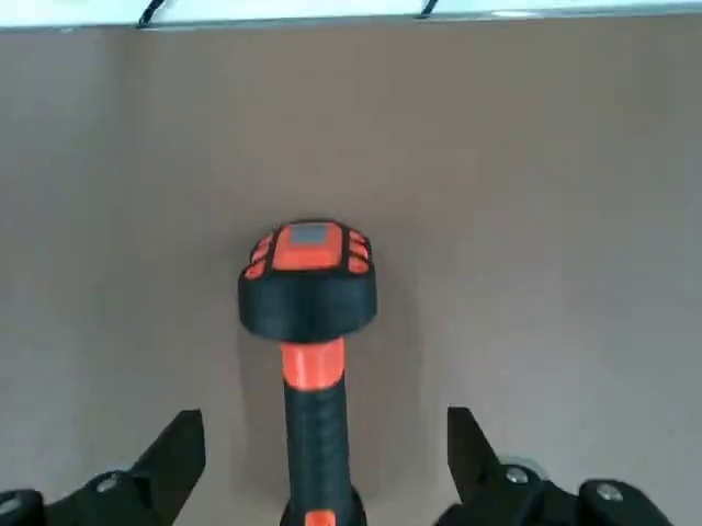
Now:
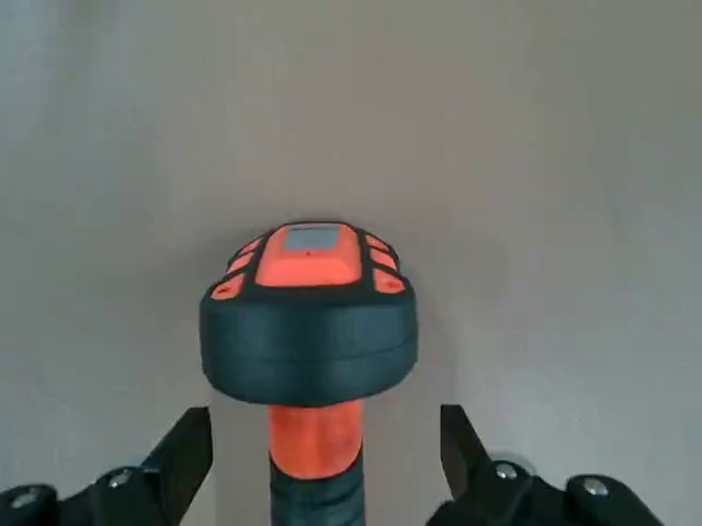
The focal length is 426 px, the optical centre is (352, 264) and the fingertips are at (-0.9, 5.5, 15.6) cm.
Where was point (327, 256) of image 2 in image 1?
[319, 249]
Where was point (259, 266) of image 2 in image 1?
[274, 256]
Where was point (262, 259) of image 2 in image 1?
[276, 250]
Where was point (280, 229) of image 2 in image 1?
[286, 227]
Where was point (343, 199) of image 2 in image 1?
[334, 203]
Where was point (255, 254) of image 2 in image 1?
[270, 247]
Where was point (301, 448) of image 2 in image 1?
[303, 369]
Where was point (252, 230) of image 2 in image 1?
[266, 227]
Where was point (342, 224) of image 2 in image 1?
[332, 222]
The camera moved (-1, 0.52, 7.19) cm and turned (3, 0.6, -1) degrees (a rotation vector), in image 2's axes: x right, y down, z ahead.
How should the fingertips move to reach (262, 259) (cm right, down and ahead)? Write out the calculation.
Same point in image 1: (276, 250)
Lens distortion: small
Corrected for the turn = (276, 250) rotated by (-3, -0.6, 1) degrees = (271, 271)
Parallax in y = 271 - 259 = 12 px
Pixels from centre = 271 - 264 = 7 px
Depth = (focal length × move down - pixels from centre × move ahead) / parallax = (426 × 0.52 - 7 × 7.19) / 12 = (221.52 - 50.33) / 12 = 171.19 / 12 = 14.3 cm
Right of the camera = (x - centre x) × depth / focal length = (262 - 352) × 14.3 / 426 = -3.0 cm
Down from the camera = (y - centre y) × depth / focal length = (259 - 264) × 14.3 / 426 = -0.2 cm
From the fingertips = (right, down, depth) - fingertips = (-3.0, -0.2, 14.3) - (-0.9, 5.5, 15.6) = (-2.1, -5.7, -1.3) cm
Is that point where the fingertips would close? no
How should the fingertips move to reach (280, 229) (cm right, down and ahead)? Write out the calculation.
Same point in image 1: (286, 227)
Lens distortion: small
Corrected for the turn = (286, 227) rotated by (-3, -0.6, 1) degrees = (282, 248)
Parallax in y = 248 - 229 = 19 px
Pixels from centre = 248 - 264 = -16 px
Depth = (focal length × move down - pixels from centre × move ahead) / parallax = (426 × 0.52 - (-16) × 7.19) / 19 = (221.52 - (-115.04)) / 19 = 336.56 / 19 = 17.7 cm
Right of the camera = (x - centre x) × depth / focal length = (280 - 352) × 17.7 / 426 = -3.0 cm
Down from the camera = (y - centre y) × depth / focal length = (229 - 264) × 17.7 / 426 = -1.5 cm
From the fingertips = (right, down, depth) - fingertips = (-3.0, -1.5, 17.7) - (-0.9, 5.5, 15.6) = (-2.1, -7.0, 2.1) cm
Is that point where the fingertips would close? no
